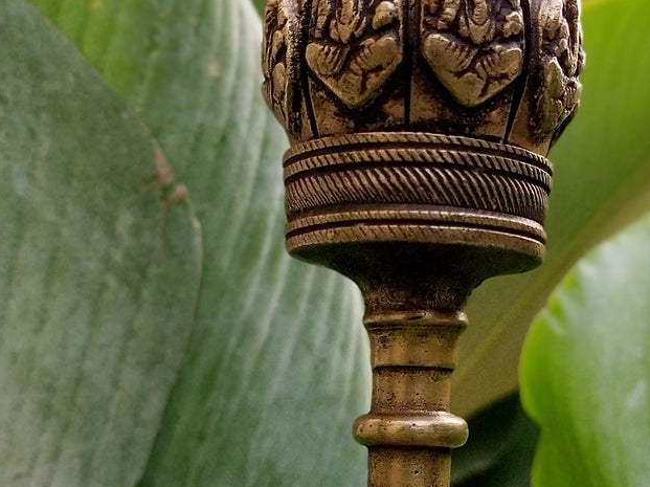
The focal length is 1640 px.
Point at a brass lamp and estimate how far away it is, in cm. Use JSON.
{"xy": [413, 227], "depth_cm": 31.4}
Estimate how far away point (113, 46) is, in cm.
44.2
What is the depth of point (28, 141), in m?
0.41
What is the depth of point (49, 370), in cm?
41.6
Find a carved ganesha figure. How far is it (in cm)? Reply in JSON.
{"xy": [472, 26], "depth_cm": 31.3}
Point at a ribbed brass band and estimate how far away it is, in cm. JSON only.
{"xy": [416, 192], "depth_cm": 31.3}
